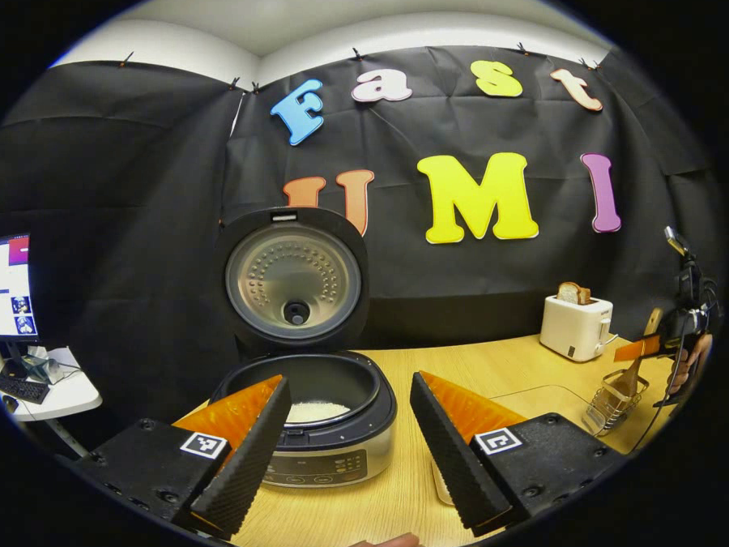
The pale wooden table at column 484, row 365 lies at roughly 21.4 inches from the camera.
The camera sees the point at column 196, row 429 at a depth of 2.8 inches.
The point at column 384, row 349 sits 29.3 inches from the camera.
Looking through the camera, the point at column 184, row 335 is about 27.6 inches away.
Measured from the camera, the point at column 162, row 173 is 24.5 inches away.
